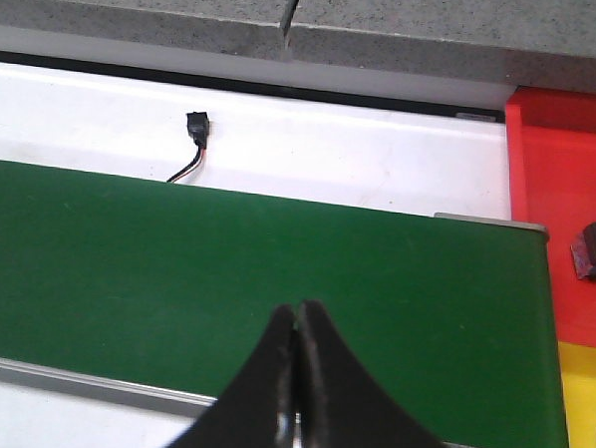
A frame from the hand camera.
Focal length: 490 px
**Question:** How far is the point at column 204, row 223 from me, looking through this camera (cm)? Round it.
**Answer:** 36 centimeters

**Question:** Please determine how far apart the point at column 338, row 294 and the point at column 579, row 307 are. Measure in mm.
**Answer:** 203 millimeters

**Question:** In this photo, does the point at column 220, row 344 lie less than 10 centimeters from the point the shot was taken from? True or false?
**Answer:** false

